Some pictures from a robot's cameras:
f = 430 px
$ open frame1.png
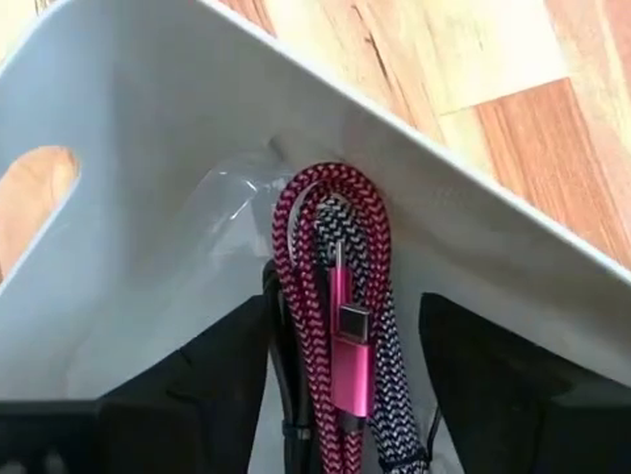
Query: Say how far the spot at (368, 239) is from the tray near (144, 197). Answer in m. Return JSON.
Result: {"answer_m": 0.100}
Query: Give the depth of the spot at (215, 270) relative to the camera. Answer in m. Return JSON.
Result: {"answer_m": 0.159}
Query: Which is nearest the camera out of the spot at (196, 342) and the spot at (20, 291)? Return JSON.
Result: {"answer": "spot at (196, 342)"}
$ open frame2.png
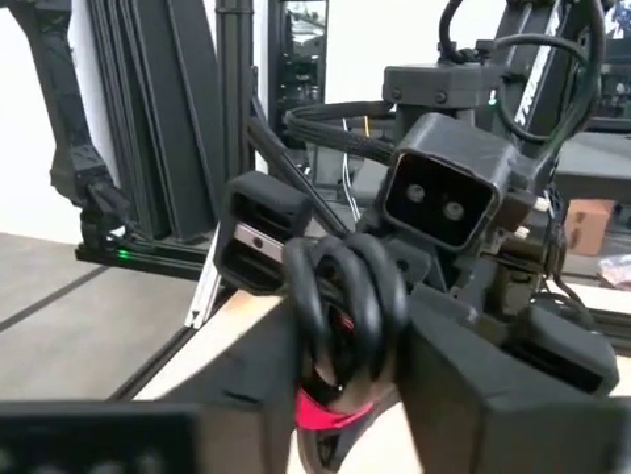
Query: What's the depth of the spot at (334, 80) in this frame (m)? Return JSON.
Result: {"answer_m": 2.966}
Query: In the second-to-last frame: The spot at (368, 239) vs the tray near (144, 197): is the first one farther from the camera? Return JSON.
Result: {"answer": false}
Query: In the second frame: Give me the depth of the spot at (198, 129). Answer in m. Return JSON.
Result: {"answer_m": 2.883}
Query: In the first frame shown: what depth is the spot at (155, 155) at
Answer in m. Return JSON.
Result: {"answer_m": 0.166}
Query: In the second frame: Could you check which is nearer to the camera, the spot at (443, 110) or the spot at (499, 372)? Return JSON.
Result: {"answer": "spot at (499, 372)"}
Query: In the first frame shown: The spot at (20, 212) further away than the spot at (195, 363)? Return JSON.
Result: {"answer": true}
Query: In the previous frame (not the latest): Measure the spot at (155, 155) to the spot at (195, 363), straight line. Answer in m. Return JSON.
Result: {"answer_m": 0.120}
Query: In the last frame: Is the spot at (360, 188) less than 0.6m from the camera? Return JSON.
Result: {"answer": false}
